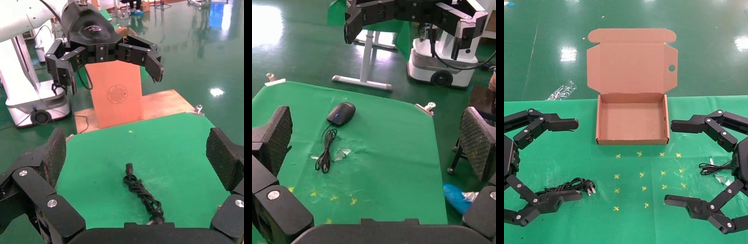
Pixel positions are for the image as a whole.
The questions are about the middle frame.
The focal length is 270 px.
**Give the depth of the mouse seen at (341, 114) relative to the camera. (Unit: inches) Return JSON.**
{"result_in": 31.7}

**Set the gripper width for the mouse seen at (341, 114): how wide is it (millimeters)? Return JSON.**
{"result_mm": 61}

